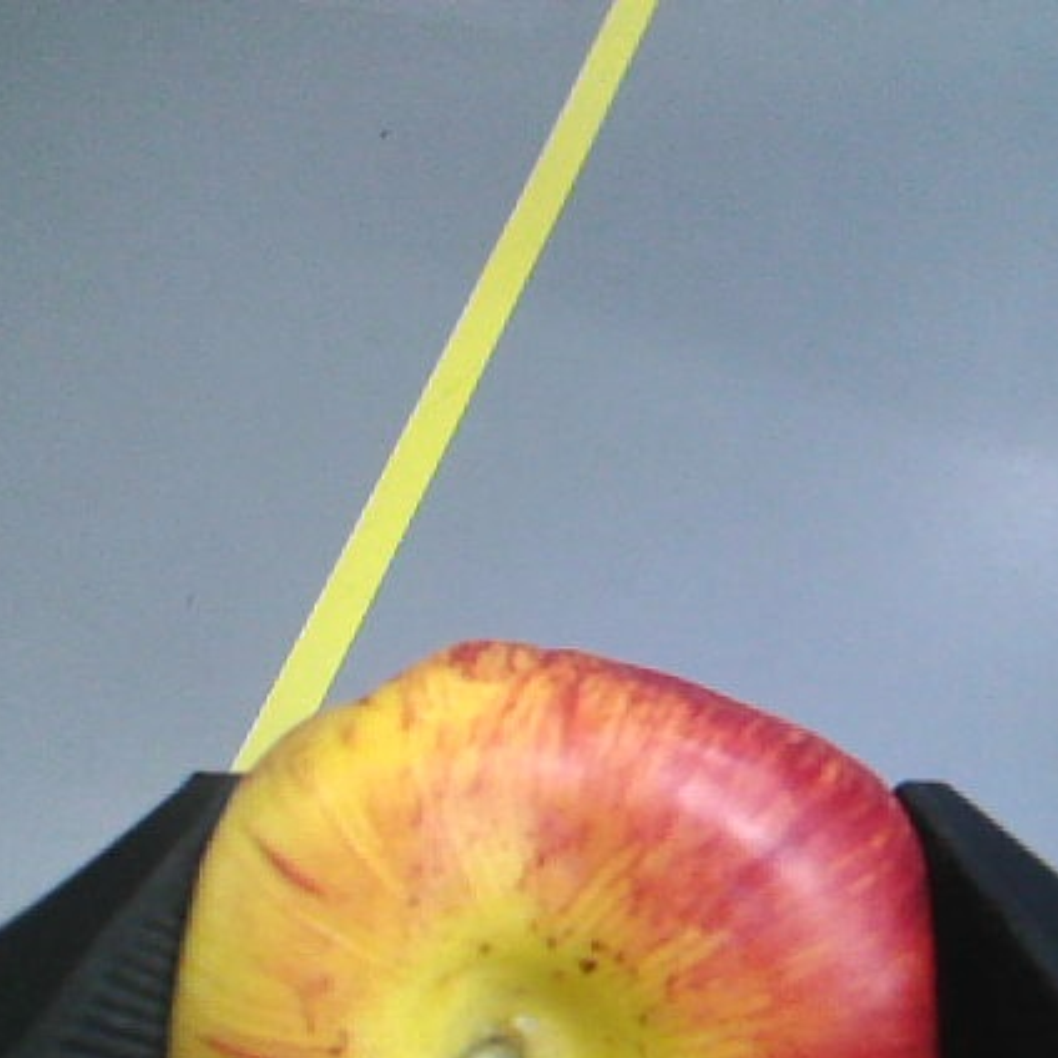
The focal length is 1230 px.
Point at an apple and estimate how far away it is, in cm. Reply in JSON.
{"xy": [555, 924], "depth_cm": 9.5}
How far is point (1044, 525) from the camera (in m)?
1.244
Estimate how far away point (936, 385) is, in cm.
133.6
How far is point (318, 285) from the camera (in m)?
1.519
